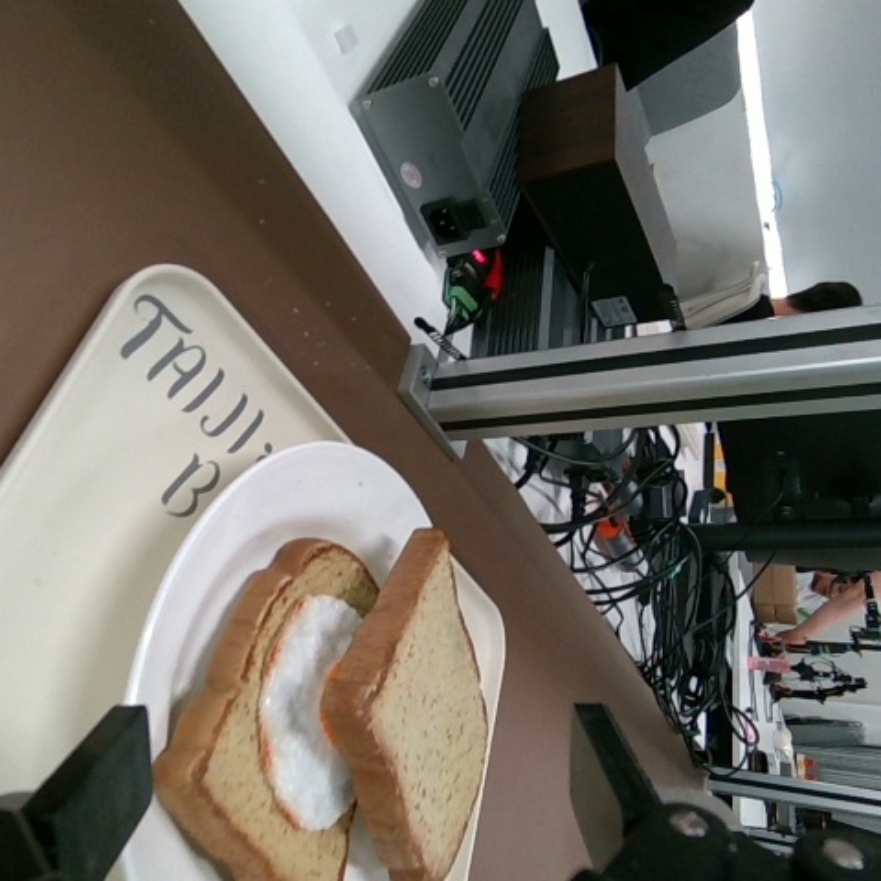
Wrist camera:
range to the fried egg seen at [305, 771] from gripper tips (metres):
0.131
the plate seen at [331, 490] position wrt fingertips (metres):
left 0.025, then up 0.028, then forward 0.166
